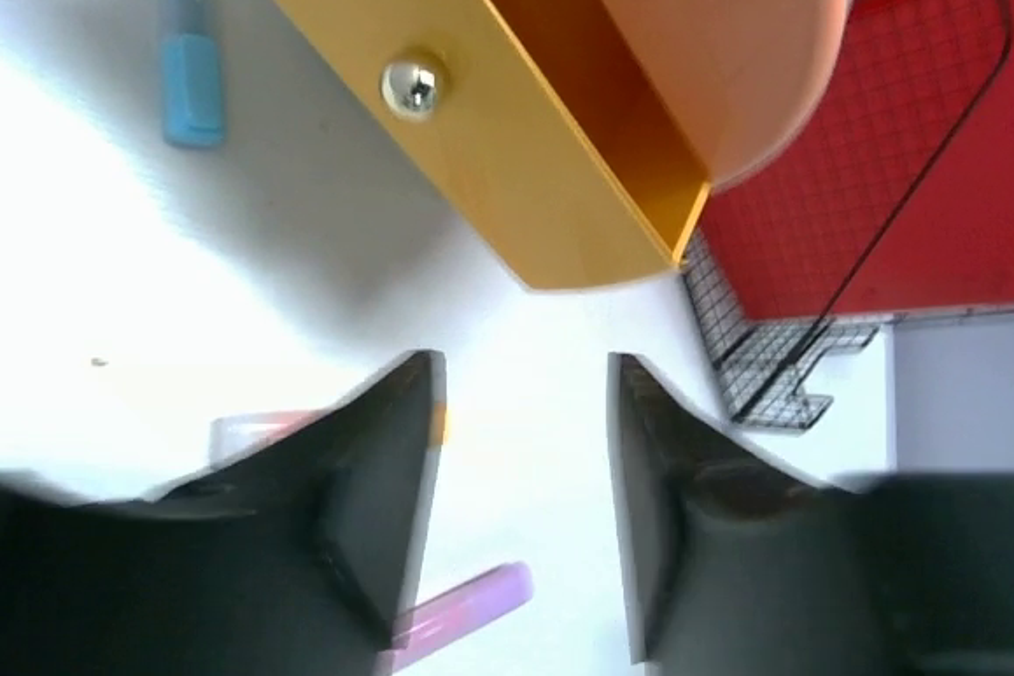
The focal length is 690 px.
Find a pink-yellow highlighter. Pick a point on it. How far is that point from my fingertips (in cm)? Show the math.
Where the fingertips would meet: pixel (522, 367), depth: about 14.9 cm
Pink-yellow highlighter: pixel (499, 591), depth: about 38.2 cm
Ahead = object depth - fingertip depth = 38.2 - 14.9 = 23.3 cm
Right of the fingertips: about -2.1 cm
Down from the fingertips: about 15.1 cm
Distance = sqrt(ahead^2 + right^2 + down^2) = sqrt(23.3^2 + (-2.1)^2 + 15.1^2) = 27.8 cm
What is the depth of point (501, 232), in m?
0.283
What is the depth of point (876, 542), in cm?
4.0
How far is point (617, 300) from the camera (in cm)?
50.1
